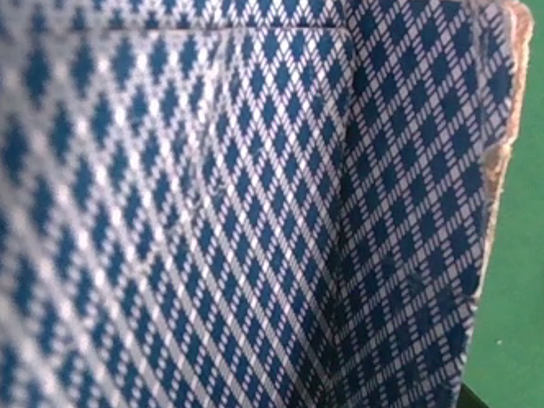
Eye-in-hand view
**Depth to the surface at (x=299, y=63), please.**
approximately 6.5cm

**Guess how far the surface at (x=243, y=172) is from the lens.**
approximately 6.2cm

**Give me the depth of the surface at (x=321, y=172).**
approximately 7.2cm

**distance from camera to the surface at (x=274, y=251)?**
approximately 6.8cm

